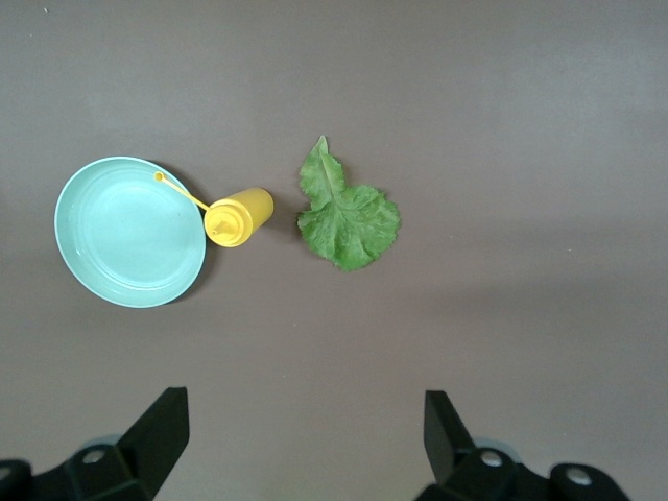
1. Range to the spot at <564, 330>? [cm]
~54.9 cm.
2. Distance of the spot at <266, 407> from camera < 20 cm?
No.
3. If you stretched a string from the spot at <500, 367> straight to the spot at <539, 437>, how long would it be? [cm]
~13.1 cm.
